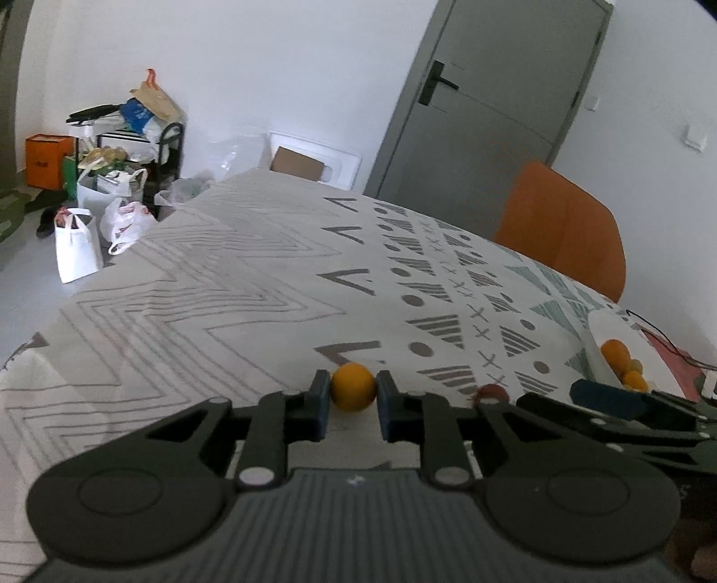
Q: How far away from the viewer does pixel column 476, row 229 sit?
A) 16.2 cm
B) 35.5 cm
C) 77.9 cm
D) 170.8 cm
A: D) 170.8 cm
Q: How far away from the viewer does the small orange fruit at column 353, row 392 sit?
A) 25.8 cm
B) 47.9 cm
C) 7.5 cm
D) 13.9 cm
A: D) 13.9 cm
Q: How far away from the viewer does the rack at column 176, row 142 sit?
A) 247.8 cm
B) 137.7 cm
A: B) 137.7 cm
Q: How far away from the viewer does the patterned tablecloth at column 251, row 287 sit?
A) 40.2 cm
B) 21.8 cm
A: B) 21.8 cm
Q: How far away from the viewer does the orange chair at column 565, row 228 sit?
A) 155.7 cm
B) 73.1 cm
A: B) 73.1 cm
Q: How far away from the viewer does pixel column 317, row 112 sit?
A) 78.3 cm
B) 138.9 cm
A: B) 138.9 cm
